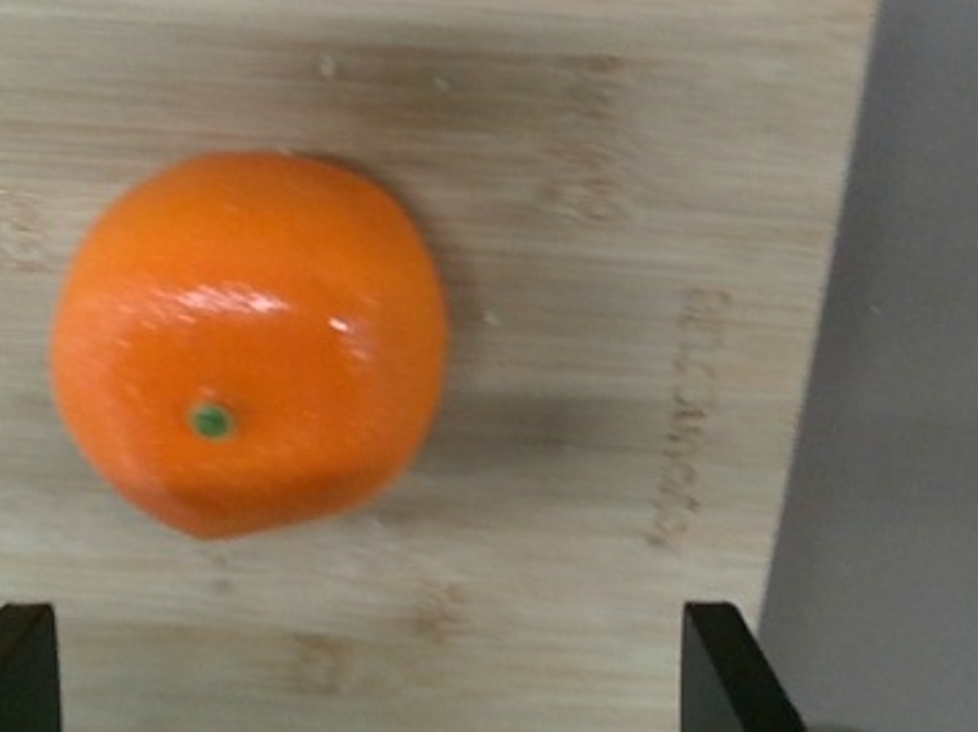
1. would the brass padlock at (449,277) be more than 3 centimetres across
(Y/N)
brass padlock not found
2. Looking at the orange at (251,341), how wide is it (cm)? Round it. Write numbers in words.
seven centimetres
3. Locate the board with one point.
(649,104)
